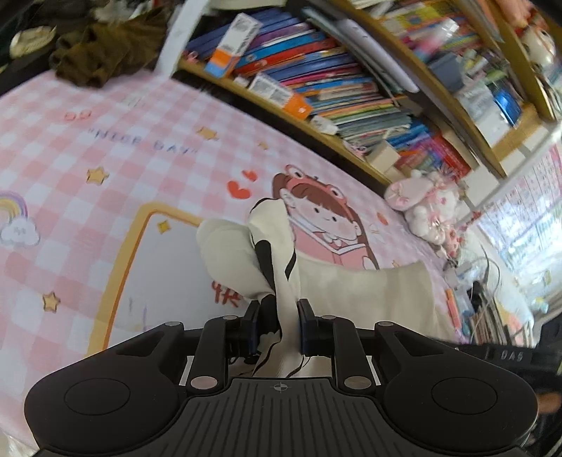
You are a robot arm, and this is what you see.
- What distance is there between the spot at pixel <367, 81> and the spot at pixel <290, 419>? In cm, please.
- 65.0 cm.
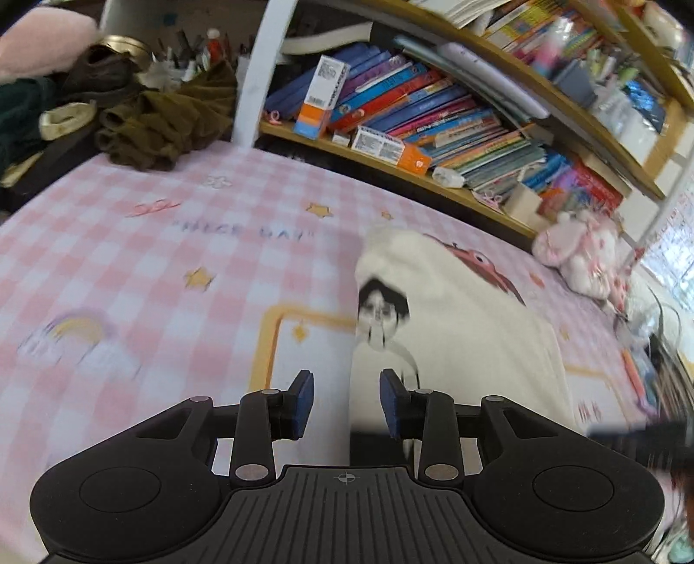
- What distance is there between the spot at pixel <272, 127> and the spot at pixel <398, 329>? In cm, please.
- 43.6 cm.
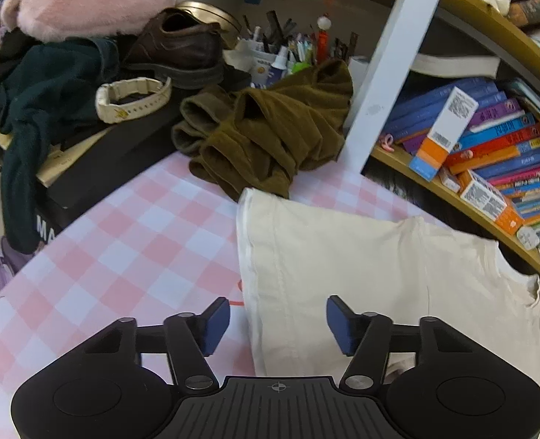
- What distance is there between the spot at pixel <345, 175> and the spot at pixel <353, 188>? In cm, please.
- 3.0 cm.
